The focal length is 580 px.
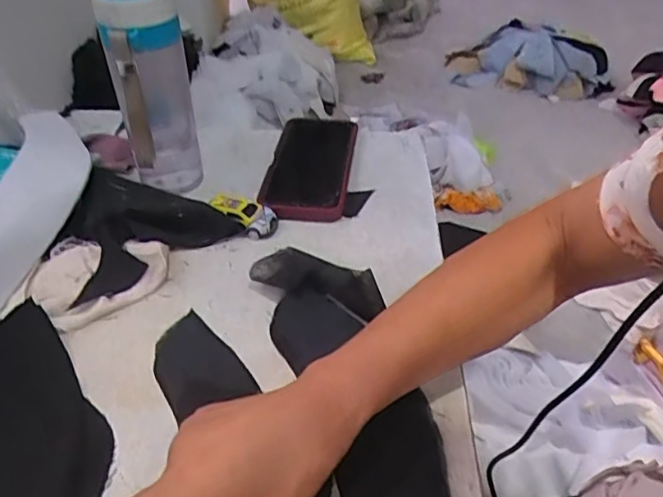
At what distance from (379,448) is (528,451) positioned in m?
0.491

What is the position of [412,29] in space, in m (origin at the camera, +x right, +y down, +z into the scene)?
(0.286, -0.777, 2.040)

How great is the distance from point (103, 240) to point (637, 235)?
380 millimetres

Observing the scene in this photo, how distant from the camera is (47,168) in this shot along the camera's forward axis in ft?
1.671

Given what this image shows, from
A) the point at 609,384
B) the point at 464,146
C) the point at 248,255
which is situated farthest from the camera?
the point at 464,146

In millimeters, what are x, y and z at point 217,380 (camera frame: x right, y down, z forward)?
(-77, 90, 390)

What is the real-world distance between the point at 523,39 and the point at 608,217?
1483 millimetres

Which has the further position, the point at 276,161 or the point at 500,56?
the point at 500,56

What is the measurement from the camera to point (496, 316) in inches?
13.56

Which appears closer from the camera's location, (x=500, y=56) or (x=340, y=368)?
(x=340, y=368)

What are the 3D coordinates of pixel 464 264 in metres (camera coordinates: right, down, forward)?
(0.084, 0.010, 0.362)

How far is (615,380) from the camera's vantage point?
0.846 meters

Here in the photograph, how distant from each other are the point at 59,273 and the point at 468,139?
41.86 inches

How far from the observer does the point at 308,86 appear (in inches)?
57.58

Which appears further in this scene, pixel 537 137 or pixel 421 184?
pixel 537 137

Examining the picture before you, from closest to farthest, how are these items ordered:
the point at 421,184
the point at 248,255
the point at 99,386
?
the point at 99,386 < the point at 248,255 < the point at 421,184

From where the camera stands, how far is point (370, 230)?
0.511 metres

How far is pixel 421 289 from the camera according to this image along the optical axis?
0.353 meters

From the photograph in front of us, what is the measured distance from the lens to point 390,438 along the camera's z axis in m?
0.335

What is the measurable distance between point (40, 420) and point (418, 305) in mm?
249

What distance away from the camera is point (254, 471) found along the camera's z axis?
26.2 centimetres

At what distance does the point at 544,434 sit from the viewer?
774 millimetres

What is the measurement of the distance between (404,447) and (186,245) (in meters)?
0.254
